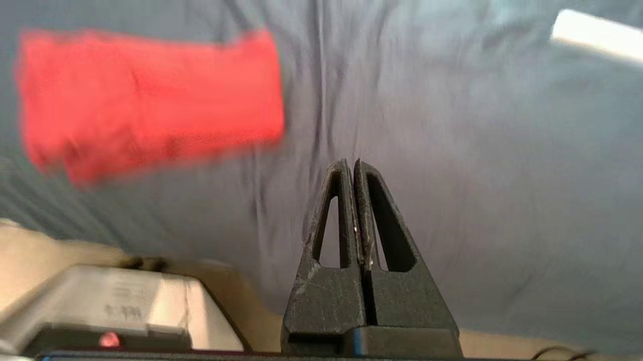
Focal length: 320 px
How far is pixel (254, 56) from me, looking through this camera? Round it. 42 cm.
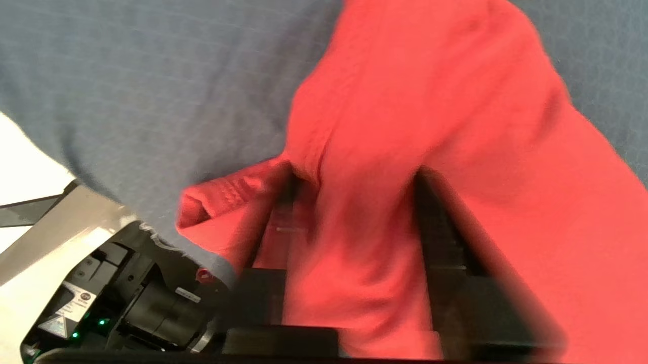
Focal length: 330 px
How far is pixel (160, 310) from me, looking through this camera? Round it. 56 cm.
